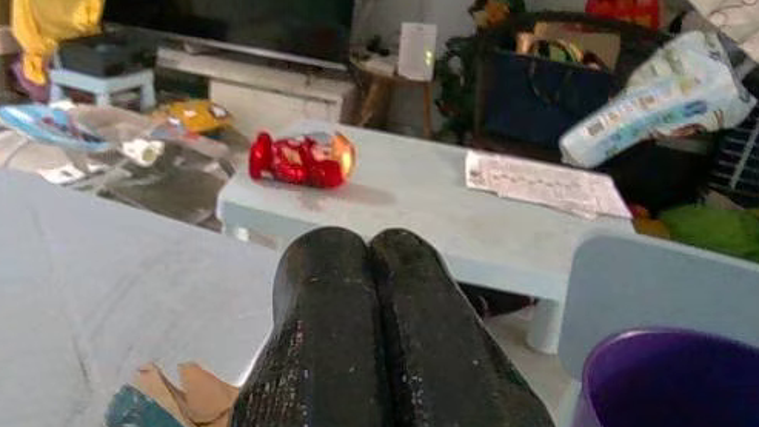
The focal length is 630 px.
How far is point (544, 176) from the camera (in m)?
1.272
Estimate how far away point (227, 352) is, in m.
0.323
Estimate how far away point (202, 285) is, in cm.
37.3
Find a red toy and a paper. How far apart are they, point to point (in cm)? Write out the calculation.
Red toy: pixel (307, 162), depth ≈ 107.4 cm
Paper: pixel (570, 190), depth ≈ 121.9 cm
Gap across the image ≈ 51.2 cm
Depth gap = 121.9 - 107.4 = 14.5 cm
Distance = √(gap across the image² + depth gap²) = √(51.2² + 14.5²) = 53.2 cm
